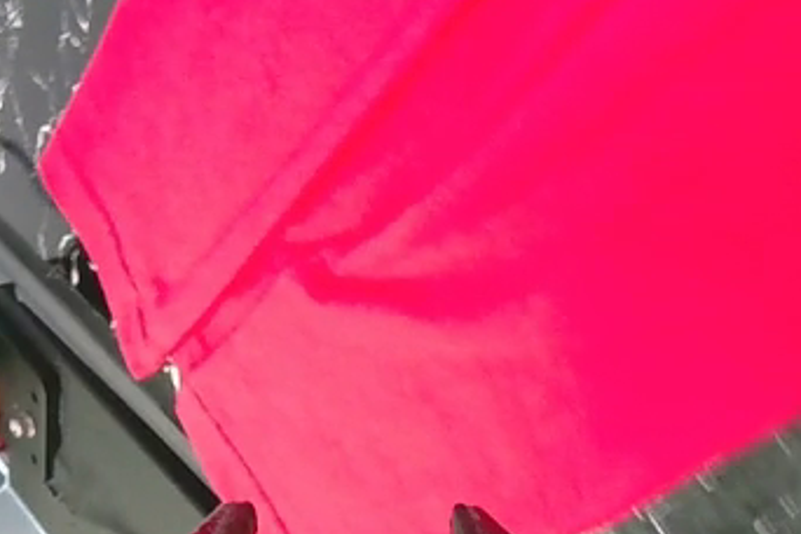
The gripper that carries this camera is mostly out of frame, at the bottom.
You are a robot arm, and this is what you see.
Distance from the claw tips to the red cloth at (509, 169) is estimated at 0.10 m.
